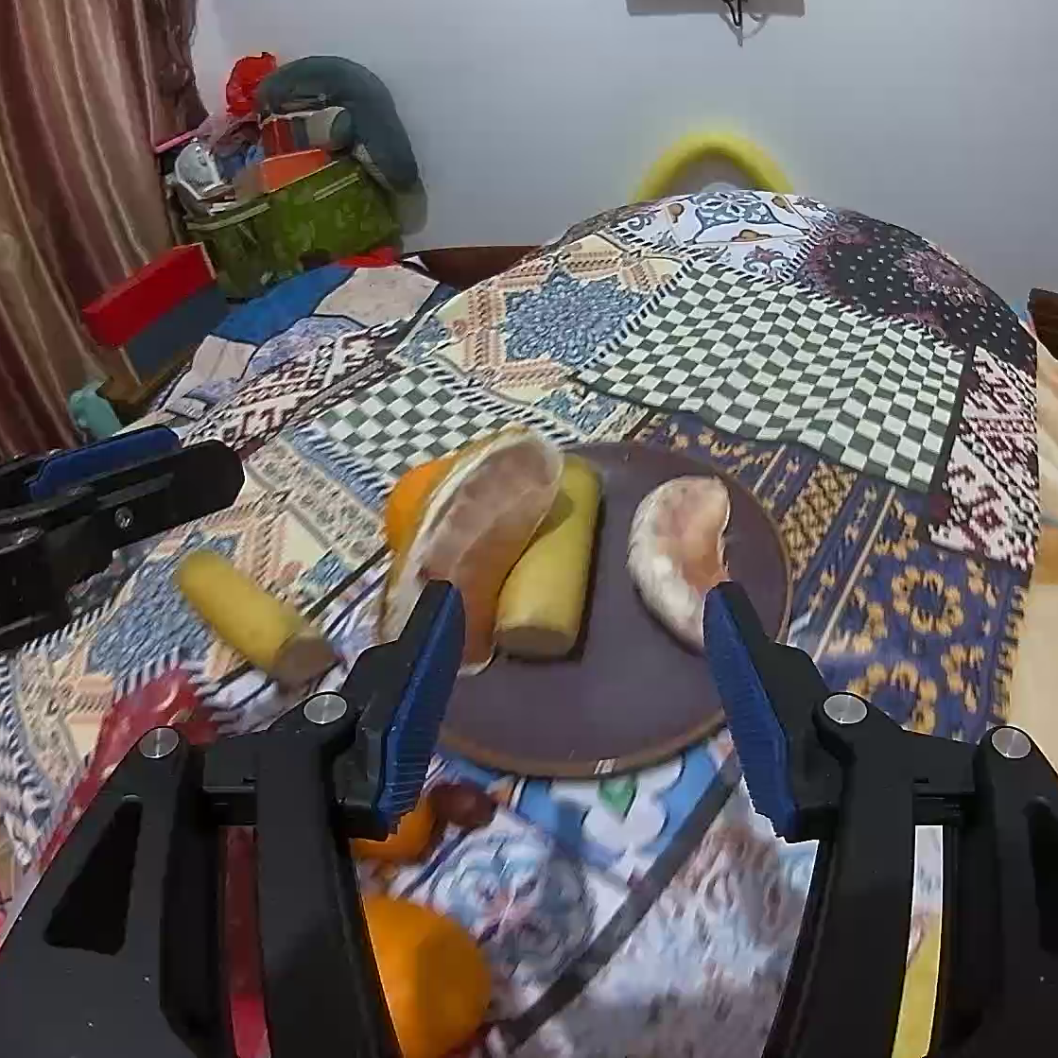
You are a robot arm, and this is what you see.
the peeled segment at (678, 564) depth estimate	25.5 cm
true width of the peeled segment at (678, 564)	4.7 cm
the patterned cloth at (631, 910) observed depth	15.8 cm
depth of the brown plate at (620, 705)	22.5 cm
